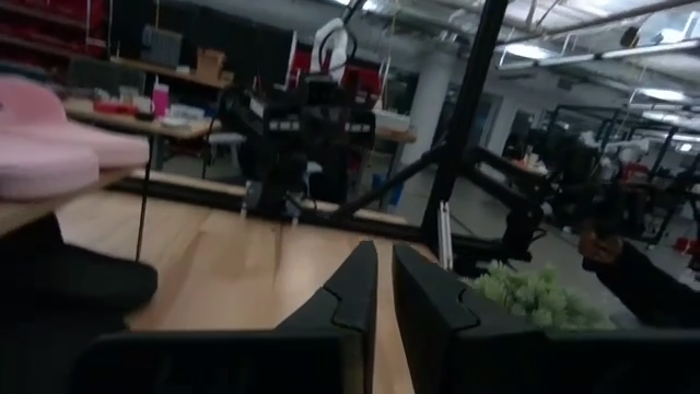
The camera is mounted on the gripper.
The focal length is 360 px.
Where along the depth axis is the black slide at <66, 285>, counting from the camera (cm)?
It's roughly 36.3cm from the lens.
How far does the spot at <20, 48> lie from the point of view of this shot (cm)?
Looks like 387.4cm.
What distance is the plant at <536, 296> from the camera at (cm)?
I'd say 36.2cm.
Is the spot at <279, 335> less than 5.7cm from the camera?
Yes.
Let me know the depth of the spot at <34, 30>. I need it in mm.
It's roughly 3861mm from the lens.
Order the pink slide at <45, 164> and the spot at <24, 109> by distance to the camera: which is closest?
It's the pink slide at <45, 164>.
